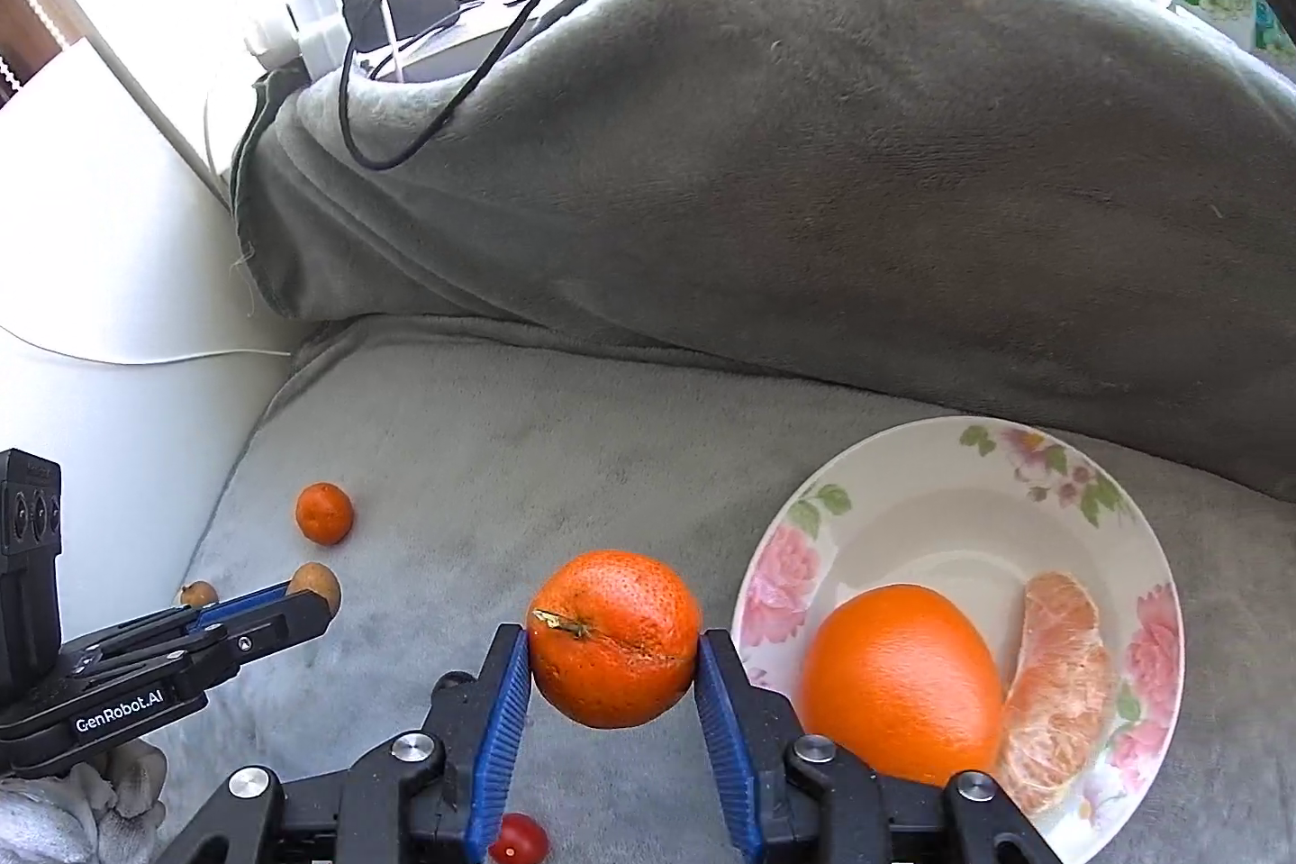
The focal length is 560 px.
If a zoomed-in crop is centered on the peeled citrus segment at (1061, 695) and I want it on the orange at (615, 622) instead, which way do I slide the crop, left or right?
left
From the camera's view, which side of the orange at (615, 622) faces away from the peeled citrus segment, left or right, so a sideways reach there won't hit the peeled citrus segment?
left
